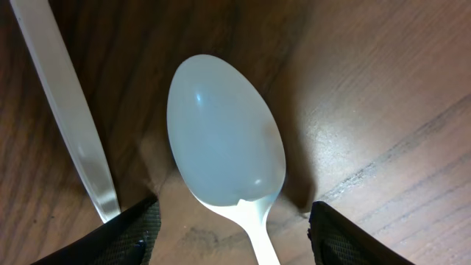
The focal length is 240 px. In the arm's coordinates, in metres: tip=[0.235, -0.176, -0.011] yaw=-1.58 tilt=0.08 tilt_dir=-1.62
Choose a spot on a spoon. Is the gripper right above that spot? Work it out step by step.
Spoon: pixel (226, 144)
Going straight down, the gripper lands at: (232, 217)
Offset right in the picture: about -0.002 m
Offset up in the picture: about 0.033 m
Picture right, in the arm's axes = (cos(yaw), sin(yaw)) = (cos(-1.58), sin(-1.58)) = (-0.009, -1.000)
Picture up, in the arm's axes = (-sin(yaw), cos(yaw)) = (1.000, -0.009)
Move = offset right * picture right + offset up * picture up = -0.002 * (-0.009, -1.000) + 0.033 * (1.000, -0.009) = (0.033, 0.002) m
New position = tip + move = (0.235, -0.176) + (0.033, 0.002) = (0.268, -0.174) m
Length of the move = sqrt(0.033^2 + 0.002^2) = 0.033 m
Lined up (within 0.02 m)? 0.033 >= 0.02, so no
